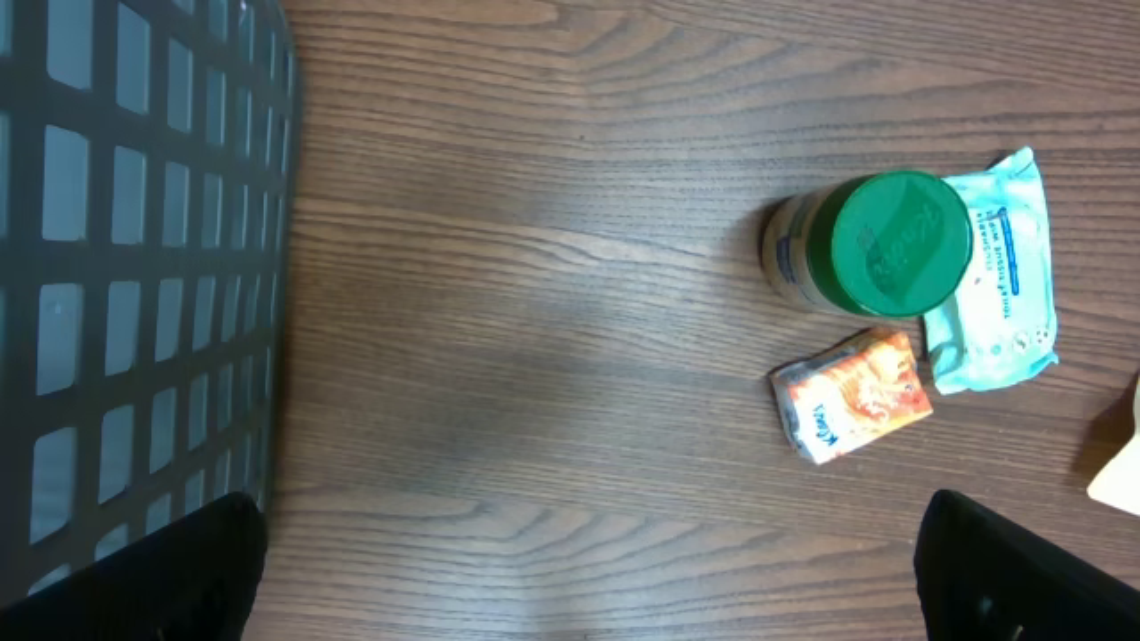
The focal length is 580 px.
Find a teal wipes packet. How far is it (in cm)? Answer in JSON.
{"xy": [991, 328], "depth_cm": 31.8}
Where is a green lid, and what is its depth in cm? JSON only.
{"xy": [887, 237], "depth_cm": 23.8}
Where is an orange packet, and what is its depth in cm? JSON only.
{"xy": [848, 392], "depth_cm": 31.6}
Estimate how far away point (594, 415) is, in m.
0.338
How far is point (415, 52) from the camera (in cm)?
31.5
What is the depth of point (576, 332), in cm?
33.4
